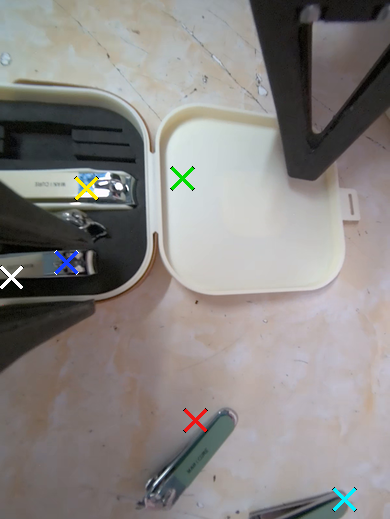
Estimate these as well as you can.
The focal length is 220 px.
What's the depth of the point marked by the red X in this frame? 12.2 cm
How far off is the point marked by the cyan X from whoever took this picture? 12.8 cm
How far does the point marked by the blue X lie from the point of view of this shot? 10.6 cm
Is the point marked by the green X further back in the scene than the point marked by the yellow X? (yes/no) yes
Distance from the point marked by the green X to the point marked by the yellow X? 5.0 cm
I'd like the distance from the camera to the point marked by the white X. 10.4 cm
